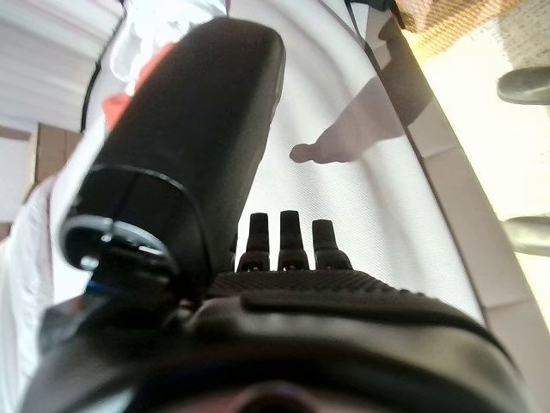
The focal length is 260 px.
Distance of the point at (450,87) from the lens?
(A) 16.6 centimeters
(B) 59.6 centimeters
(C) 31.4 centimeters
(B) 59.6 centimeters
Distance of the point at (427,225) from the lens?
(A) 62.7 centimeters
(B) 31.4 centimeters
(B) 31.4 centimeters
Distance of the point at (395,167) from the lens?
(A) 72.9 centimeters
(B) 158.2 centimeters
(C) 33.6 centimeters
(D) 343.3 centimeters
(C) 33.6 centimeters
Distance of the point at (516,91) from the lens?
(A) 24.6 centimeters
(B) 50.3 centimeters
(B) 50.3 centimeters
